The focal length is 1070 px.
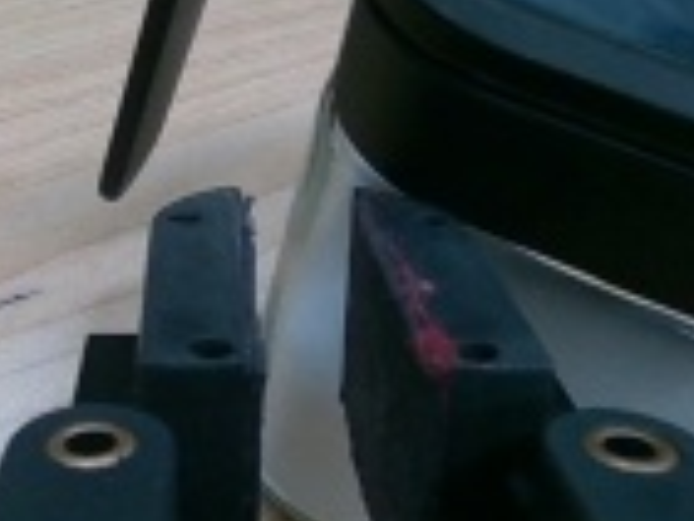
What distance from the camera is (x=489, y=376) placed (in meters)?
0.074

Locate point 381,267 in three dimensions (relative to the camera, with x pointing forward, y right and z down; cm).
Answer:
(8.4, 0.2, 0.1)

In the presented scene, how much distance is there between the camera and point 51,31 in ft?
0.704

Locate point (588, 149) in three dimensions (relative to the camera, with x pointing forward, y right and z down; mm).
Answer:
(92, 20, -9)

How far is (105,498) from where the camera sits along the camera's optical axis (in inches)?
2.53

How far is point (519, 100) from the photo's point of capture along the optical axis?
0.093 metres

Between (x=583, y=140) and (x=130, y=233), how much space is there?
4.23 inches

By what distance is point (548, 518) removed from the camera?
2.79 inches

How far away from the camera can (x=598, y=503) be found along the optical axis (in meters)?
0.068

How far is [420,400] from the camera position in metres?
0.078

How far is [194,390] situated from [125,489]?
11mm

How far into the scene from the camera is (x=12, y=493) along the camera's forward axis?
0.064m

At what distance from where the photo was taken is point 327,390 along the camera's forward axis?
11.6cm

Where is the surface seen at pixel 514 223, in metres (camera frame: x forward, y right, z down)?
(0.086, 0.013, -0.003)
